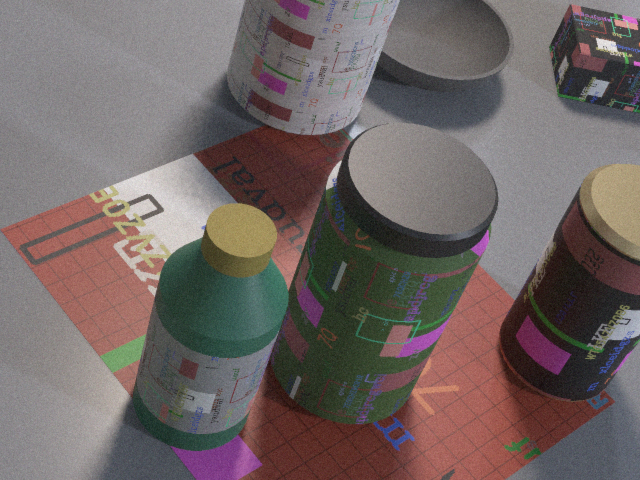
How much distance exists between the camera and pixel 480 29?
845mm

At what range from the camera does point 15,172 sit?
680 mm

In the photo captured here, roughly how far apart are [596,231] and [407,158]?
0.341 ft

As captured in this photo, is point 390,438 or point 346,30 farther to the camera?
point 346,30

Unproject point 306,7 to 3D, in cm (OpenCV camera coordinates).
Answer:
(-0.7, -12.7, 68.1)

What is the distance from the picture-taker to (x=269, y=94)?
730 mm

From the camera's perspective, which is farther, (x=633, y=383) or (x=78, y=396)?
(x=633, y=383)

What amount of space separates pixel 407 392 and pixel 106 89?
0.268 metres

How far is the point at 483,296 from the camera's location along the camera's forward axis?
2.309 feet

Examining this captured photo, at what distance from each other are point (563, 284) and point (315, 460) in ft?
0.490

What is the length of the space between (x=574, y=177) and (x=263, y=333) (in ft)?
1.077

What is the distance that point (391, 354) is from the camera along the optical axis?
0.575 meters

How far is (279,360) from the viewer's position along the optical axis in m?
0.617

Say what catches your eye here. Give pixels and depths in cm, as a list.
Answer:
- can (581,293): 60.8 cm
- bottle (211,331): 52.6 cm

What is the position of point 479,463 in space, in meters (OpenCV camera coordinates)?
(0.080, 0.113, 0.627)

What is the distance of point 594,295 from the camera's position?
604 mm

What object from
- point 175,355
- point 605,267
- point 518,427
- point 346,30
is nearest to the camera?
point 175,355

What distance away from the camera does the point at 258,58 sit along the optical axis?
2.364ft
